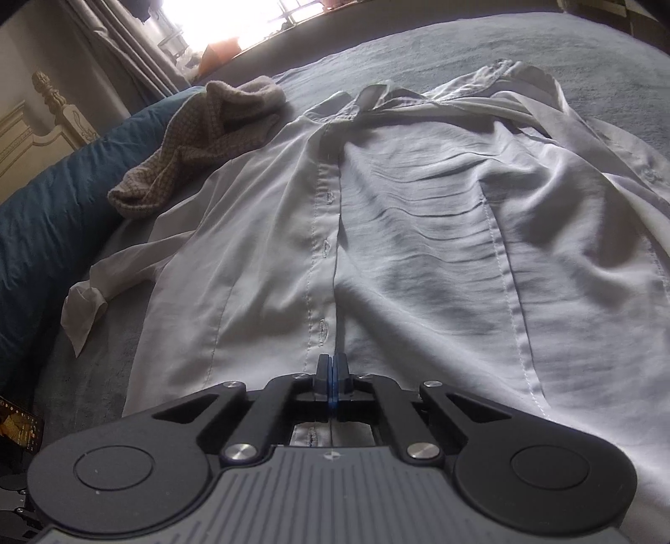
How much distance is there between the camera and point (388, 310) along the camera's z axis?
17.3 centimetres

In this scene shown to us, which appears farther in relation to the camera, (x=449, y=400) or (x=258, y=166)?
(x=258, y=166)

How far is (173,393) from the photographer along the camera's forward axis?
0.693ft

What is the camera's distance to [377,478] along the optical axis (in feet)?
0.162

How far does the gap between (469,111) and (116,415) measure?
1.490 ft

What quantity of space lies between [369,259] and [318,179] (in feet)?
0.384

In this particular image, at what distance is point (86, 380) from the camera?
302mm

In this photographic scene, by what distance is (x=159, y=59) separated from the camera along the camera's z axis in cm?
110.8

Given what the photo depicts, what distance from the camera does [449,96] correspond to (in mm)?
278

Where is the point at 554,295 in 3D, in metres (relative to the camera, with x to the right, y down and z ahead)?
(0.115, 0.004, 0.132)

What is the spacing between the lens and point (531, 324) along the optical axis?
0.134 meters

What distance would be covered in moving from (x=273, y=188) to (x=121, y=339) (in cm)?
25.2

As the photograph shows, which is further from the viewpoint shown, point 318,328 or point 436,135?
point 436,135

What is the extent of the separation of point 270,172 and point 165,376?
0.784 ft

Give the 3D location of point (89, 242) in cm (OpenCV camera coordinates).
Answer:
(-52.5, -9.8, 52.3)

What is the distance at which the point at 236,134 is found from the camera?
18.96 inches

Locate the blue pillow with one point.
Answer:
(63, 201)

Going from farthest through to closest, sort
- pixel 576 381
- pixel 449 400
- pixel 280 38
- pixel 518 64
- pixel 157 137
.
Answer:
1. pixel 280 38
2. pixel 157 137
3. pixel 518 64
4. pixel 576 381
5. pixel 449 400
